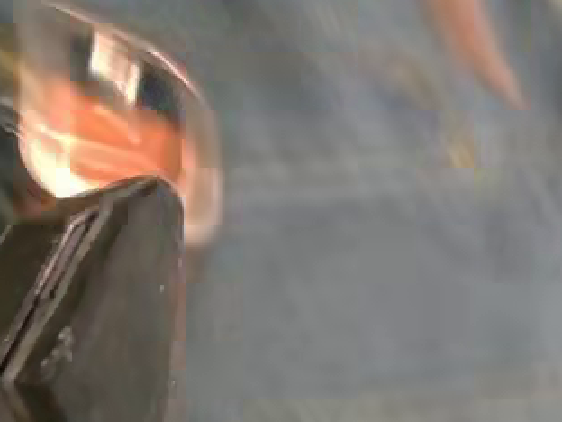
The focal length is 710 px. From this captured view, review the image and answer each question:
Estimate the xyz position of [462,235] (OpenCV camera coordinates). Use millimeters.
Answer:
(56, 8, 215)

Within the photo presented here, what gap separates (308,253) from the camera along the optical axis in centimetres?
18.1

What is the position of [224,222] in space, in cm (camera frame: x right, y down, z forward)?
(-1.3, 0.3, 17.0)

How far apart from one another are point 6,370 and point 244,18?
0.15 m

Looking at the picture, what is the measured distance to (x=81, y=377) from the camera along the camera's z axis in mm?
67

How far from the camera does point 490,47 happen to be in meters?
0.25

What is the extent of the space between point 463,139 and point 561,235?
52mm

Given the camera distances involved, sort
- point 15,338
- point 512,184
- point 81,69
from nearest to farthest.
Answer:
point 15,338 < point 81,69 < point 512,184

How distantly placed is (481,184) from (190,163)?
0.350 ft

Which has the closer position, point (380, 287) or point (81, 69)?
point (81, 69)

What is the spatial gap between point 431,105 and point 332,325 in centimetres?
8.7

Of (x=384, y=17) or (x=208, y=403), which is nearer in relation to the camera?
(x=208, y=403)

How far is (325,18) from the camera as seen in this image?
21.2cm

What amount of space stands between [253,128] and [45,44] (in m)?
0.05

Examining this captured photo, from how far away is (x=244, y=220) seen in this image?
17.3 cm

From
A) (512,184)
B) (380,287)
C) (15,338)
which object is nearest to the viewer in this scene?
(15,338)

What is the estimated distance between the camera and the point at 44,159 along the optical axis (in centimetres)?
14.3

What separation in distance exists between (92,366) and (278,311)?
4.11 inches

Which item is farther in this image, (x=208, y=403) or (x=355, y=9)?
(x=355, y=9)

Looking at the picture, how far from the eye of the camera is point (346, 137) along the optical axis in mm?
200

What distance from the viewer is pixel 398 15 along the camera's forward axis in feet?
0.76

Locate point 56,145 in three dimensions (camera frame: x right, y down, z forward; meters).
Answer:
(-0.044, -0.013, 0.145)

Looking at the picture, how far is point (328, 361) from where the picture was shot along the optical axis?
17.5 cm
